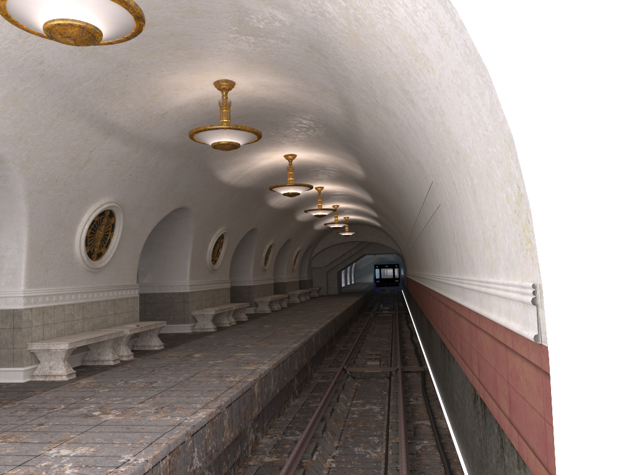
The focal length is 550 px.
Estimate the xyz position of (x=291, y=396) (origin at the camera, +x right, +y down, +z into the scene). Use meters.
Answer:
(-0.46, 2.93, 10.08)

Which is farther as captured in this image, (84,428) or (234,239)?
(234,239)

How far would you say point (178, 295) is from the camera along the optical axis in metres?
13.3

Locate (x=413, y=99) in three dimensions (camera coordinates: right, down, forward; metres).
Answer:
(0.77, -1.10, 4.36)

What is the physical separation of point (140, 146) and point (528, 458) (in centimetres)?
753

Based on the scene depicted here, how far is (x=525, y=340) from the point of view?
2.70m

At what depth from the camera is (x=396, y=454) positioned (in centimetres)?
673

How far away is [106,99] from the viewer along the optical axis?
705 centimetres

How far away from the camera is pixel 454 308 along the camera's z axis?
6031mm

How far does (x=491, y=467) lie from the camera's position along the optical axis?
14.9 feet

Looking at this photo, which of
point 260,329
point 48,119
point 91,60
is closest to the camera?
point 91,60

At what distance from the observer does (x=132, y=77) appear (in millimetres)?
6870

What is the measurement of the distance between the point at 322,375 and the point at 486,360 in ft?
29.3

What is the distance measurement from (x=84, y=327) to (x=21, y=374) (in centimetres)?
154

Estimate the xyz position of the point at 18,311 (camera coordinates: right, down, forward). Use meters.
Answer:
(-4.01, 0.99, 7.37)

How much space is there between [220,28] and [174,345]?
6.75 m

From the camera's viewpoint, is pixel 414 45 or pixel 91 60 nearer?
pixel 414 45

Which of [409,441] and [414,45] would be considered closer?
[414,45]

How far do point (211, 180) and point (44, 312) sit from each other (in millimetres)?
5033

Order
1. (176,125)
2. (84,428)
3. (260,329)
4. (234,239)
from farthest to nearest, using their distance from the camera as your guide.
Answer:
(234,239)
(260,329)
(176,125)
(84,428)

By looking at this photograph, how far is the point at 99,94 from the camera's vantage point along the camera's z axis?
688 cm

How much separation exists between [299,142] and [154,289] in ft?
17.5

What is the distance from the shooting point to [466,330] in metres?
5.03
